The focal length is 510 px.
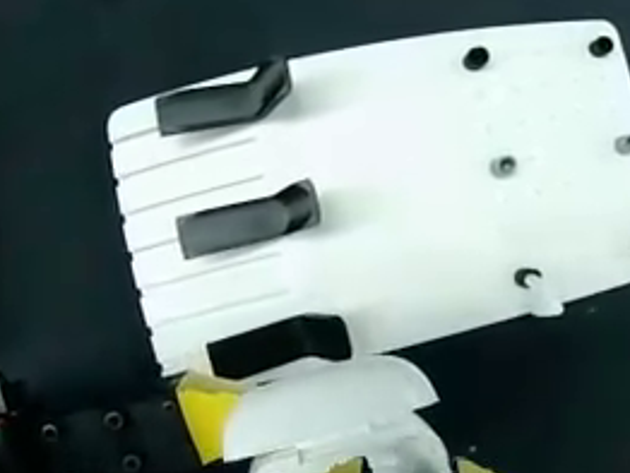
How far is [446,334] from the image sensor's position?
25.3 centimetres

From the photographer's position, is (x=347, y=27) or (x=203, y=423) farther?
(x=347, y=27)

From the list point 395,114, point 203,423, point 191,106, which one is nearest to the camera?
point 203,423

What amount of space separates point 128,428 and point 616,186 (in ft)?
0.881

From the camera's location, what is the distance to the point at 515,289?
0.252 metres

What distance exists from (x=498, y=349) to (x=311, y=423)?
18.9 cm

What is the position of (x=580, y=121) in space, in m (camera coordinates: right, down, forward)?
(0.146, -0.068, 0.252)

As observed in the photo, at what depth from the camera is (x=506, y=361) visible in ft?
0.850

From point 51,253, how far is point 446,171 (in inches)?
8.89

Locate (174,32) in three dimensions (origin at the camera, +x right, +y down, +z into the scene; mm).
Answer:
(-84, -116, 268)

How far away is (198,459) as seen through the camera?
0.114 m

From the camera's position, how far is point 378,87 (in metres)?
0.256

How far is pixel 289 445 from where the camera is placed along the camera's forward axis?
10.2 centimetres

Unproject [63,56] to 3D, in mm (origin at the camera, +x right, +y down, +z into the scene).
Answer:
(-157, -110, 270)

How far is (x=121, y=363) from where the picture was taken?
0.266 meters

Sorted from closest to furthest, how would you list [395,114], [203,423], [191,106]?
[203,423] < [191,106] < [395,114]

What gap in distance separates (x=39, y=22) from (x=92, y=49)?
52mm

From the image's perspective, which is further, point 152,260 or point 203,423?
point 152,260

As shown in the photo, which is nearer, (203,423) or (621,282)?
(203,423)

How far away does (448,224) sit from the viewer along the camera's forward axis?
0.832 feet

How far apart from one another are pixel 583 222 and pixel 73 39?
0.319 m

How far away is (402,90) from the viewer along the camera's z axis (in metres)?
0.255

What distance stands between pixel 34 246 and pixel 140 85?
0.111m
